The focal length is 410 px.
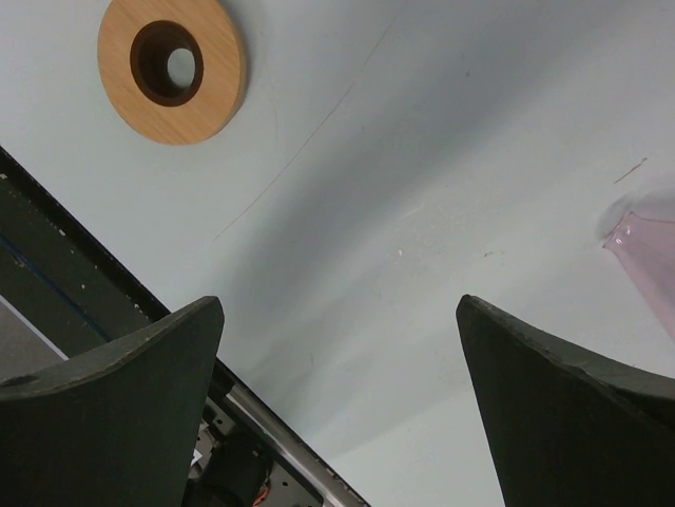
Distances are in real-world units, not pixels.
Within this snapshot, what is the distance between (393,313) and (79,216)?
32.0cm

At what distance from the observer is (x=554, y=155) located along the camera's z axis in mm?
308

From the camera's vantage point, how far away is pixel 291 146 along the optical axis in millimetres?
342

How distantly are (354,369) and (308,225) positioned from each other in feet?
0.484

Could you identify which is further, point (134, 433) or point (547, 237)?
point (547, 237)

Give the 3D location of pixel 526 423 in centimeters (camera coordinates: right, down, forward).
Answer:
(4.3, 3.9, 9.6)

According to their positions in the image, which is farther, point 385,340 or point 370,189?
point 385,340

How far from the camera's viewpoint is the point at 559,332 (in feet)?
1.152

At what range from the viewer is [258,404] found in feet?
1.442

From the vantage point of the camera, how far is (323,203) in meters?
0.352

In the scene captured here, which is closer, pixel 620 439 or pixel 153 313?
pixel 620 439

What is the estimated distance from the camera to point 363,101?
0.320 metres

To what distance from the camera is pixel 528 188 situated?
1.046 feet

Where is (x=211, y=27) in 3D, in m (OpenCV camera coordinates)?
(-0.095, -0.166, 0.298)

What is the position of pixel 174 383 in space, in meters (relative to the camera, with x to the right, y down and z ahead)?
(-0.044, 0.034, 0.108)

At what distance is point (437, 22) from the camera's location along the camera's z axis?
0.294 m

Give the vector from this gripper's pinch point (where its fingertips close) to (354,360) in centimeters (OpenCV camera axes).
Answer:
(1.4, 8.4, 24.7)

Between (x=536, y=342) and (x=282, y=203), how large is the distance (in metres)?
0.288

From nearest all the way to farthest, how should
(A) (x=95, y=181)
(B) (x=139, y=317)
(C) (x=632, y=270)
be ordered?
(C) (x=632, y=270) → (A) (x=95, y=181) → (B) (x=139, y=317)

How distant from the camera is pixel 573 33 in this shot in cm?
28.1

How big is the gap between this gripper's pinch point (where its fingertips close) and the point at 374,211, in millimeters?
206

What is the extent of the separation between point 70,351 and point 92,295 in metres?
0.082

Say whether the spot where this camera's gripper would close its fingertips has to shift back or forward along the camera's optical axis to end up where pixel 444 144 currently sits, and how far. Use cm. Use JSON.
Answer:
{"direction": "forward", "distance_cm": 17.0}

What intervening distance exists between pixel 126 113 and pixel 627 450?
376 mm

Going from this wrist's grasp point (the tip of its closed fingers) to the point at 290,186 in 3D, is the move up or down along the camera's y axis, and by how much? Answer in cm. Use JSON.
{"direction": "up", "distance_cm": 7.6}

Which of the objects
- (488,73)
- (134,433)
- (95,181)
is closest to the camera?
(134,433)

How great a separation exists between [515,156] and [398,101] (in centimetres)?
9.9
